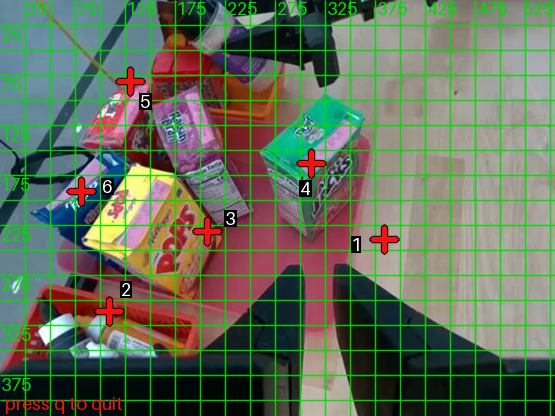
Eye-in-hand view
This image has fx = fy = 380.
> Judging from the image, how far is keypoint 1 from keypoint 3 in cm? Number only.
17.0
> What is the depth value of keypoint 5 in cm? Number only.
174.2
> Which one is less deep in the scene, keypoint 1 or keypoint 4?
keypoint 4
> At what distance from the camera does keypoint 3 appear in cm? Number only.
34.7
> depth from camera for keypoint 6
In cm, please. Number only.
28.2
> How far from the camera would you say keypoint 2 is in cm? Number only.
33.4
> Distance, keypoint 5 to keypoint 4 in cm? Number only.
172.5
